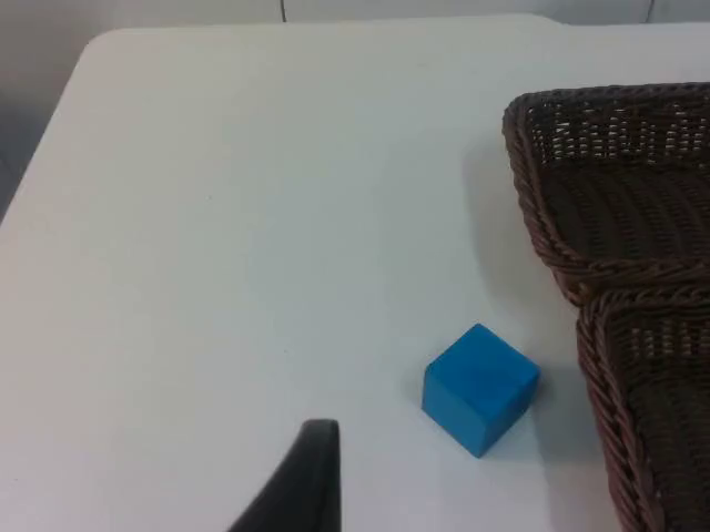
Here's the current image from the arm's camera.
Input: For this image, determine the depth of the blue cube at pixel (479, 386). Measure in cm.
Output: Close to 39.3 cm.
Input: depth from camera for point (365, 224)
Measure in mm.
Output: Estimated at 547 mm.
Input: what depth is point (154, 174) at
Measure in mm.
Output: Its depth is about 595 mm.
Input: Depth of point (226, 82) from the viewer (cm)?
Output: It's about 68.2 cm away.
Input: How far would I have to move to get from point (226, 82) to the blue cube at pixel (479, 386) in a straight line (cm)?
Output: About 43.6 cm.
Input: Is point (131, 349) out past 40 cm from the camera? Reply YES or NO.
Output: YES
